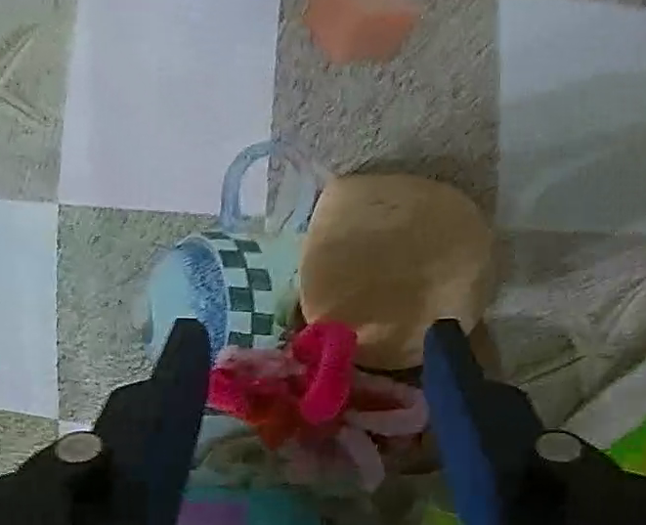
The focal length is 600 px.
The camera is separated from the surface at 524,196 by 0.16 metres.
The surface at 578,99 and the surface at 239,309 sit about 0.11 metres from each other.
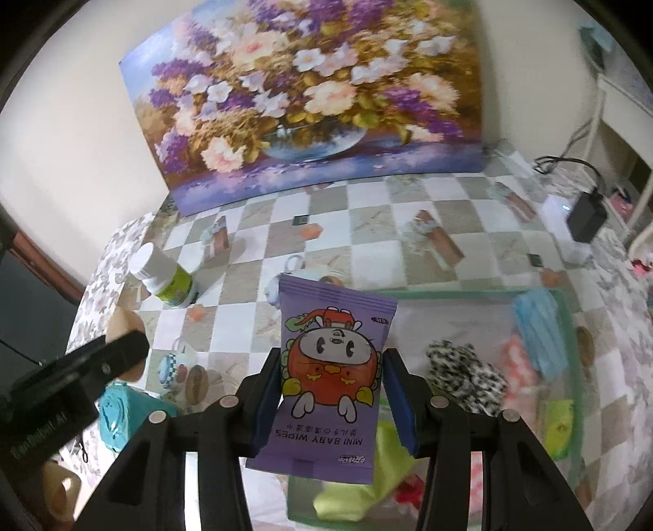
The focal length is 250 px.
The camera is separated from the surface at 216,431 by 0.06 metres.
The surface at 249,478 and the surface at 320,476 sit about 0.17 metres from each other.
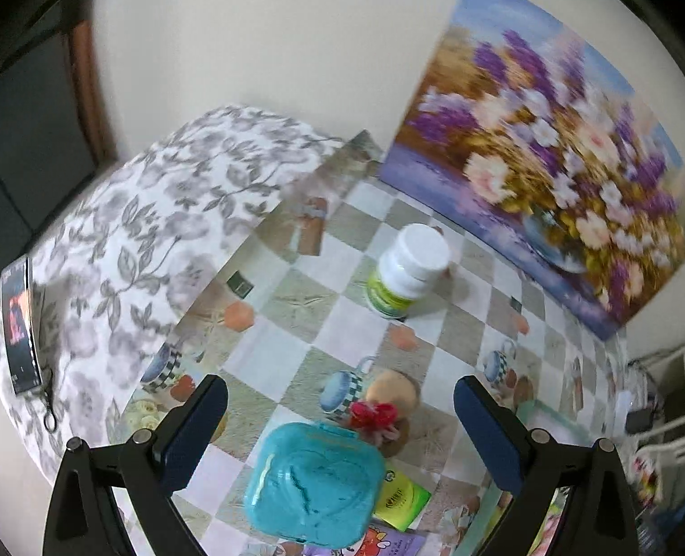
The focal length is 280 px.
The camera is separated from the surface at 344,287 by 0.31 metres.
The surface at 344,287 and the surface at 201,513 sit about 0.28 metres from each other.
